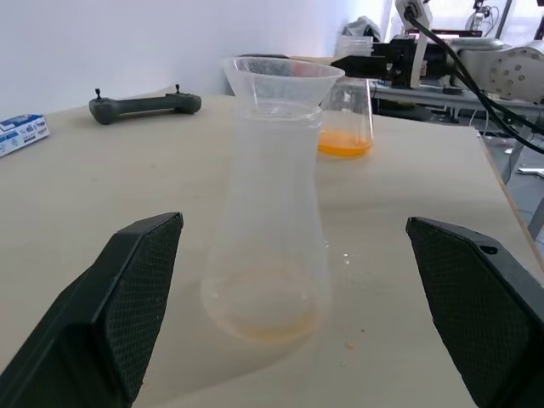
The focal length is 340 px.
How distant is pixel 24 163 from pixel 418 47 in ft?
1.630

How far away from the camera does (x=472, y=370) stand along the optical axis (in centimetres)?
7.3

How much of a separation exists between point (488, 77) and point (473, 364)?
386mm

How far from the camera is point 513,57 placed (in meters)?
0.342

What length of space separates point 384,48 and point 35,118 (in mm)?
499

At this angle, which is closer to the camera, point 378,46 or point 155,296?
point 155,296

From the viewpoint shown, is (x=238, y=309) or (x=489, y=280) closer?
(x=489, y=280)

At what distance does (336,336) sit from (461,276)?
141mm

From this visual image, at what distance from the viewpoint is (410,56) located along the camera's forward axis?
376mm

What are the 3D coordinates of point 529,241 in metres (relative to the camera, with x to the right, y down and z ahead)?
(0.244, 0.034, 0.311)

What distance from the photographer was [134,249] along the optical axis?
0.234 feet

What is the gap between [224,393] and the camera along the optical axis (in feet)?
0.544

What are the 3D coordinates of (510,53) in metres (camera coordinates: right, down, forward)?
(0.249, -0.158, 0.343)

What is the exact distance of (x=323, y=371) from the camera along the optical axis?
181mm

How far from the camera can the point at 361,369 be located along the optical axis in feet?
0.603

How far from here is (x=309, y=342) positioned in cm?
19.7

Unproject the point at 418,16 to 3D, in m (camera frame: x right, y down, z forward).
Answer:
(0.165, -0.212, 0.369)

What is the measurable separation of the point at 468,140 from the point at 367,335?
21.13 inches

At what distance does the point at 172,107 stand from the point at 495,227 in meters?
0.579

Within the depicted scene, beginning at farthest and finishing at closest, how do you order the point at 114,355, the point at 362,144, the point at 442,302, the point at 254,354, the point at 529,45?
the point at 362,144 → the point at 529,45 → the point at 254,354 → the point at 442,302 → the point at 114,355

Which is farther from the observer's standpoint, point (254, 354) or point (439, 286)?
point (254, 354)

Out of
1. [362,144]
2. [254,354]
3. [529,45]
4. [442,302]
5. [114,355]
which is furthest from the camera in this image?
[362,144]

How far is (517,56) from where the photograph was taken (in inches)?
13.39
